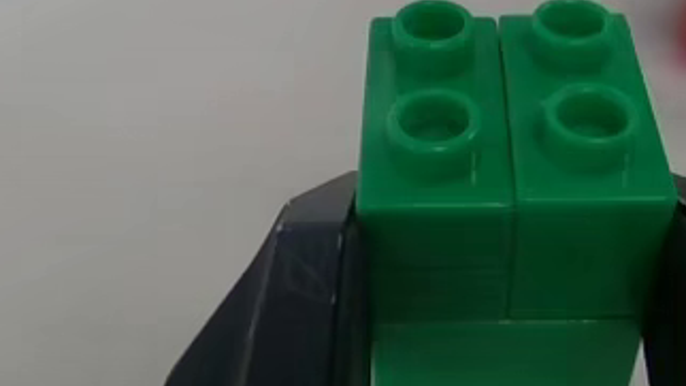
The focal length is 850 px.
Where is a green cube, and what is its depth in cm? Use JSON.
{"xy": [593, 175], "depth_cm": 8.3}
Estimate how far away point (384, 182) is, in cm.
8.4
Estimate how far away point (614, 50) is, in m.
0.097
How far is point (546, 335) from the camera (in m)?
0.094
